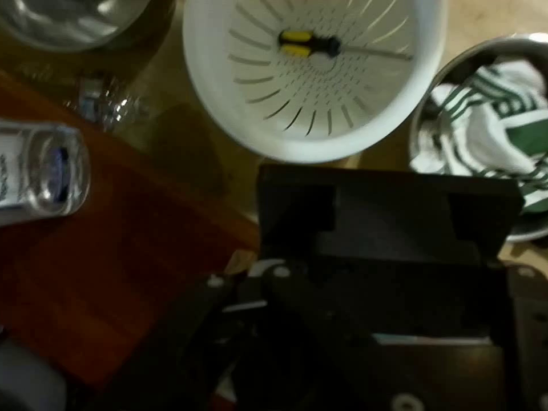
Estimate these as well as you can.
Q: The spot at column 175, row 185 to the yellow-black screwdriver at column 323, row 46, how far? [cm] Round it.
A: 24 centimeters
